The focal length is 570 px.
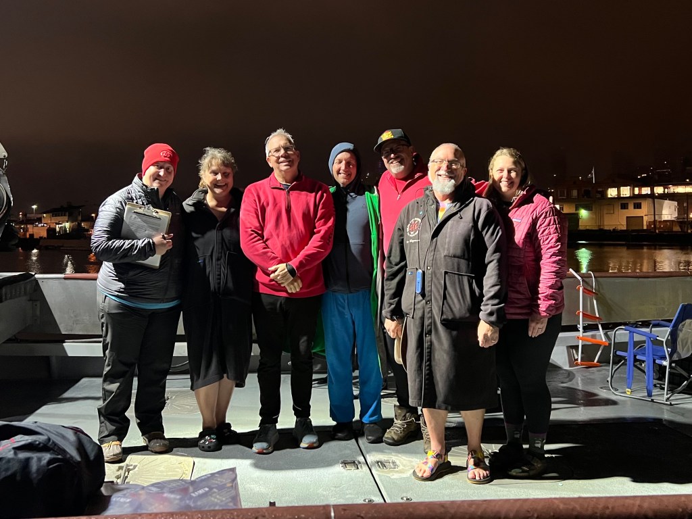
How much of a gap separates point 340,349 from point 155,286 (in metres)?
1.12

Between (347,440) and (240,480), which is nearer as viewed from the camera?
(240,480)

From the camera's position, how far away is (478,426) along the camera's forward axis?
2.82 m

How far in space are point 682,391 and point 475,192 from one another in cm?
264

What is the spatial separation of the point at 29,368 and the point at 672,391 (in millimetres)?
5157

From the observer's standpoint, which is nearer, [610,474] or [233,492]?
[233,492]

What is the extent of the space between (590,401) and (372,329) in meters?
1.89

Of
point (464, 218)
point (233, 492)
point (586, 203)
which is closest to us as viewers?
point (233, 492)

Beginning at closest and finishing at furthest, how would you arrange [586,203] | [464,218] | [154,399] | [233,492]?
[233,492]
[464,218]
[154,399]
[586,203]

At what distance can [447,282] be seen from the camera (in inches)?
107

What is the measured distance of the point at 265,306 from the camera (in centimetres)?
325

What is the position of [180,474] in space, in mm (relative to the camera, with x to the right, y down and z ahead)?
(-830, 1077, 2857)

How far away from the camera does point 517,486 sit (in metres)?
2.71

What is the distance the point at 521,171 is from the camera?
9.52ft

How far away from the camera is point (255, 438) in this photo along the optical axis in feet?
10.5

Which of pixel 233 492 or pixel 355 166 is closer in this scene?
pixel 233 492

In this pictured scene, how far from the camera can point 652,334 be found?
4152mm

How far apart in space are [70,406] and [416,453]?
253 centimetres

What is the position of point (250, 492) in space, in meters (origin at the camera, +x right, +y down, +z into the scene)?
(-0.44, 1.08, 2.64)

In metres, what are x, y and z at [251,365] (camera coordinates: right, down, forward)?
(-0.86, 0.97, 5.18)

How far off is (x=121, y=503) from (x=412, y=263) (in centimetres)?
183

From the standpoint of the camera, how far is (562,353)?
5.23m

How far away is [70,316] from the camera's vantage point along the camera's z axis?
5020 mm
